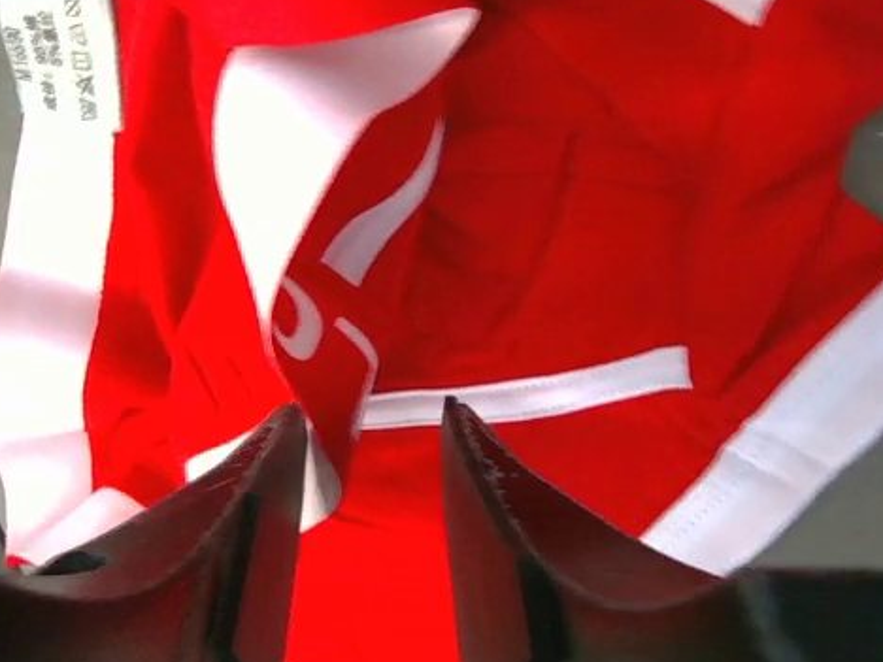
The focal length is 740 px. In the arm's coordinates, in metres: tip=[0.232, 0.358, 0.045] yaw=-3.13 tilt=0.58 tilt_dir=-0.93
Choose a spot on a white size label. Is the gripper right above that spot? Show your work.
White size label: at (59, 33)
Going straight down, the gripper lands at: (408, 372)
Error right in the picture ≈ -0.091 m
Error up in the picture ≈ 0.069 m
Picture right, in the arm's axes = (cos(yaw), sin(yaw)) = (cos(-3.13), sin(-3.13)) = (-1.000, -0.012)
Picture up, in the arm's axes = (-sin(yaw), cos(yaw)) = (0.012, -1.000)
Move = error right * picture right + error up * picture up = -0.091 * (-1.000, -0.012) + 0.069 * (0.012, -1.000) = (0.092, -0.068) m
New position = tip + move = (0.232, 0.358) + (0.092, -0.068) = (0.324, 0.290) m
Distance to move = sqrt(0.092^2 + (-0.068)^2) = 0.114 m
Lined up (within 0.02 m)? 0.114 >= 0.02, so no
